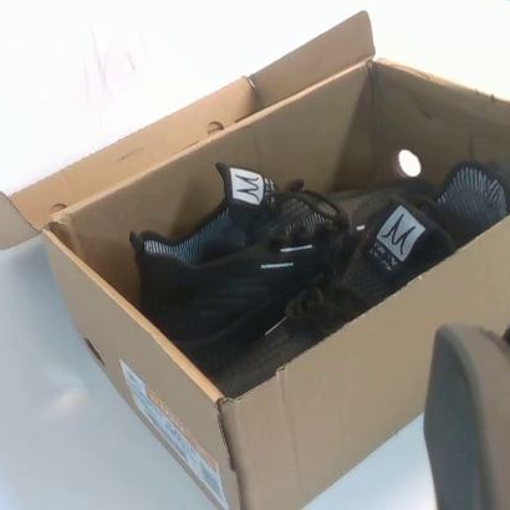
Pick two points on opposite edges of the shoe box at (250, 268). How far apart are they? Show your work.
Actual size ≈ 33.6 cm
Endpoints: (111, 380), (476, 89)
Apparent size = sqrt((476 - 111)^2 + (380 - 89)^2) = 467 px
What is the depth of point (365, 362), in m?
0.418
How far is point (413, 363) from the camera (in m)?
0.452
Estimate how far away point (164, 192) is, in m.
0.561
